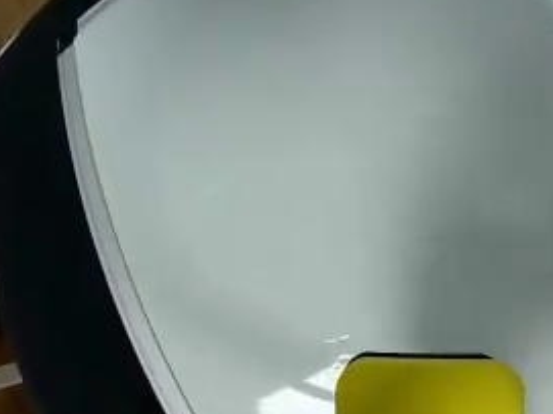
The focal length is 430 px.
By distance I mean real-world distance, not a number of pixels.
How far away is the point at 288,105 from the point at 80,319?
0.18m

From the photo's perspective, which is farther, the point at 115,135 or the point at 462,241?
the point at 115,135

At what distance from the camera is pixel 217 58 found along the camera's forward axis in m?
0.24

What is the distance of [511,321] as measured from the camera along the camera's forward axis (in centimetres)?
17.0

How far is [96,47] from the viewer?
28.1 cm

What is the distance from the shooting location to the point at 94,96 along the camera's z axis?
0.27m

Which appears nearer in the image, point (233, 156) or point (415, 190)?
point (415, 190)

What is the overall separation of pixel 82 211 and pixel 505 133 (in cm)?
24.8

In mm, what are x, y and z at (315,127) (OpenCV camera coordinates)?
(18, -40, 215)

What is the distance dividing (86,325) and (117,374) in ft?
0.12

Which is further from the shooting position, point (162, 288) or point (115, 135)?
point (115, 135)

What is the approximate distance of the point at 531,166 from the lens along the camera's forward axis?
0.583 ft

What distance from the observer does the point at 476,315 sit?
0.18 metres

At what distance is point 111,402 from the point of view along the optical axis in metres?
0.24

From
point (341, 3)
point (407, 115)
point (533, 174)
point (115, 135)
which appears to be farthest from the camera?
point (115, 135)

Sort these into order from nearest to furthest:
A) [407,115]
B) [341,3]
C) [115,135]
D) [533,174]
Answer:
[533,174]
[407,115]
[341,3]
[115,135]

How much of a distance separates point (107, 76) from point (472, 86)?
22.8 cm

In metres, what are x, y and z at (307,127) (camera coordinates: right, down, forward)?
(0.014, -0.040, 0.216)

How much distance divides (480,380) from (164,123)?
21.7cm

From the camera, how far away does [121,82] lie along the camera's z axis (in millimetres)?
265

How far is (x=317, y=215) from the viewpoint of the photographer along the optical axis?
207mm

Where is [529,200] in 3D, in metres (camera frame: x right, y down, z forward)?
(0.116, -0.006, 0.176)

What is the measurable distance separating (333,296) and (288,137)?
82 millimetres
